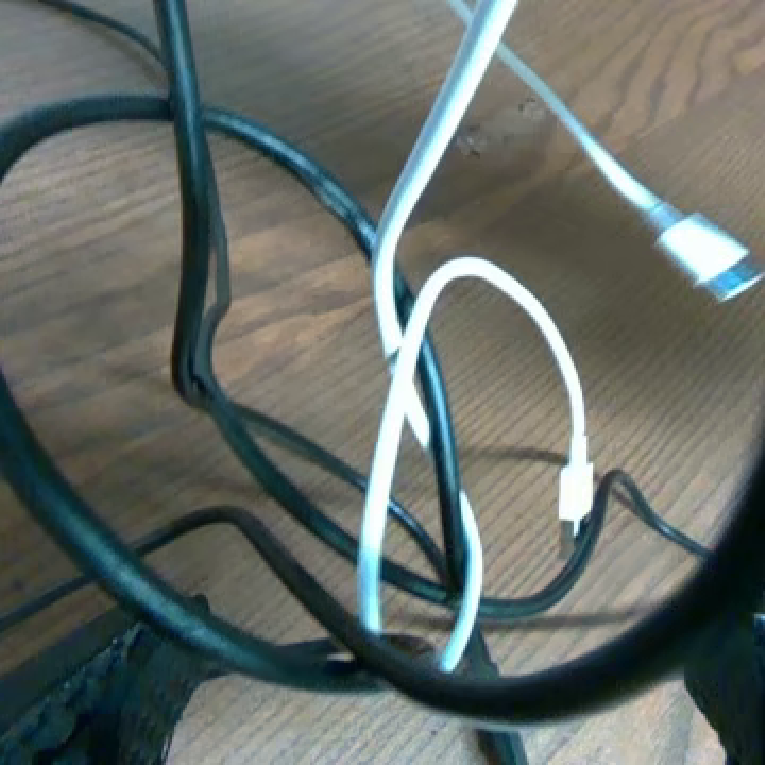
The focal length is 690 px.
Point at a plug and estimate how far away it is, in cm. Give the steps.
Pixel: (708, 253)
Opposite edges: (661, 205), (746, 291)
Size in the image = √((746 − 661)² + (291 − 205)²) = 121 px
Real size ≈ 6.7 cm
Distance = focal length × real size ÷ size in the image = 690 × 6.7 ÷ 121 = 38.2 cm
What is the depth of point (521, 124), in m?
0.376
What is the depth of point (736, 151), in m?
0.444
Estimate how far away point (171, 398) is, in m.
0.237
